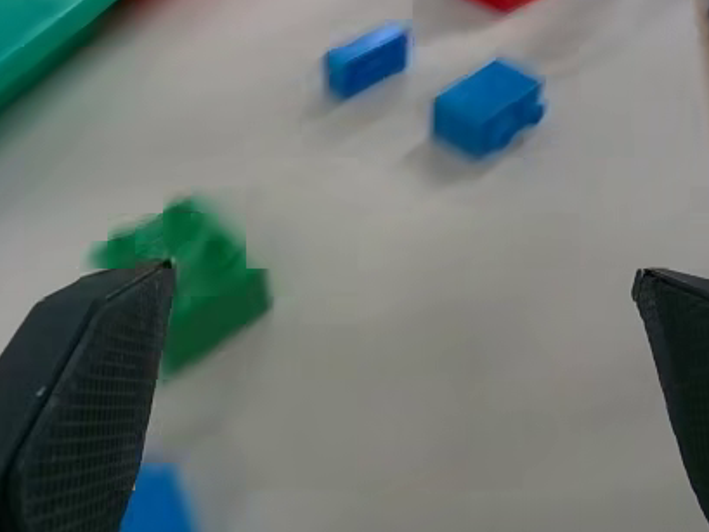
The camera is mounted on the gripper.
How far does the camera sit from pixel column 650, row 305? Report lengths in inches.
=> roughly 3.8 in
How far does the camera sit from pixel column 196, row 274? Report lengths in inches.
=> roughly 6.4 in
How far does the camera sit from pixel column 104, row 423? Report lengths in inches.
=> roughly 2.9 in
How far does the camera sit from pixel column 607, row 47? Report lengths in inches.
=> roughly 9.4 in
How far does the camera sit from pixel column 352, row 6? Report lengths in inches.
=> roughly 10.5 in
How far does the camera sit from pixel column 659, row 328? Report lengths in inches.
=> roughly 3.7 in
